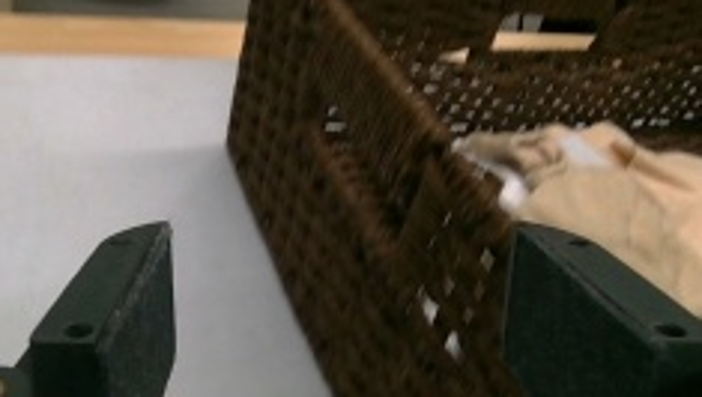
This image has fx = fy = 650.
I need the depth offset of the beige cloth at (655,201) relative to the wicker basket at (386,246), please. In m, please. Round it.
0.14m

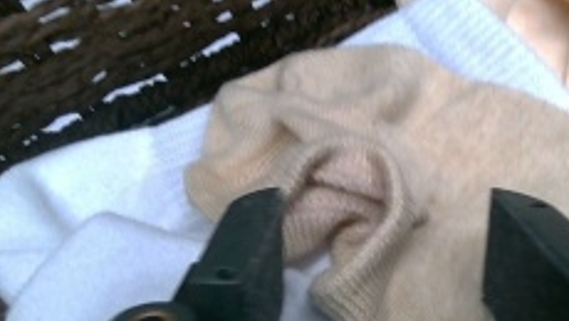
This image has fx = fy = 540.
I need the depth offset of the point at (70,104) relative to the point at (468,290), please. In m, please. Round it.
0.06m

